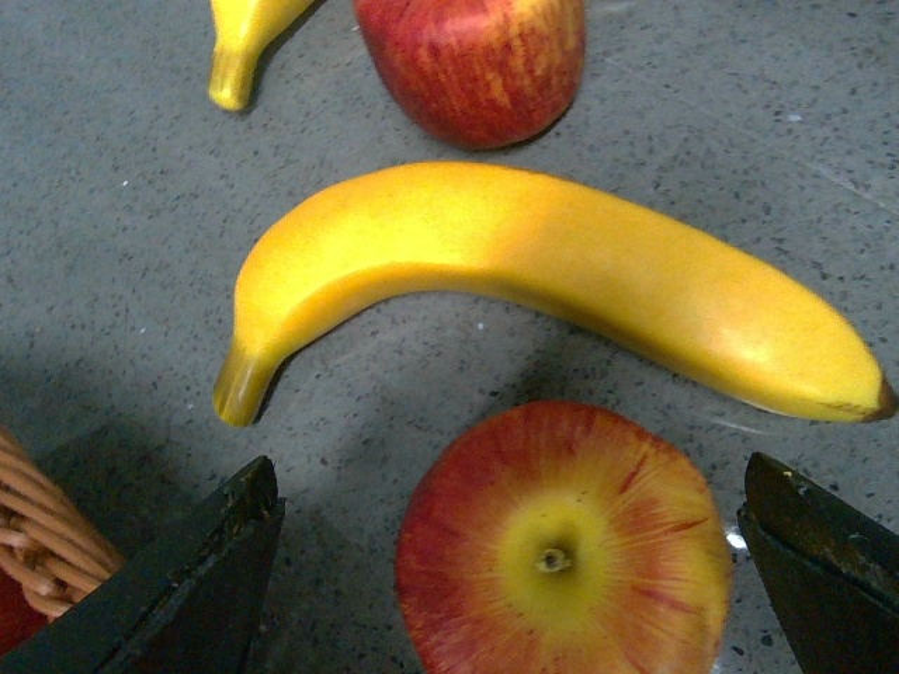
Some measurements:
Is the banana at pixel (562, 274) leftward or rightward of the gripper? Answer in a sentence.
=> With respect to the fingers, the banana at pixel (562, 274) is located on the right.
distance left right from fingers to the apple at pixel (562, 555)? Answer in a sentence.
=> The left/right gap between the gripper fingers and the apple at pixel (562, 555) measures 1.2 centimetres right.
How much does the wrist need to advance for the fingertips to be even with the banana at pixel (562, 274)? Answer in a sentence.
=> Projected onto the approach axis, the distance from the fingertips to the banana at pixel (562, 274) comes to 6.2 centimetres.
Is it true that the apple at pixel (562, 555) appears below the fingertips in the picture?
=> Yes.
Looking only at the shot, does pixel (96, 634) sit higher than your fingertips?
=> No.
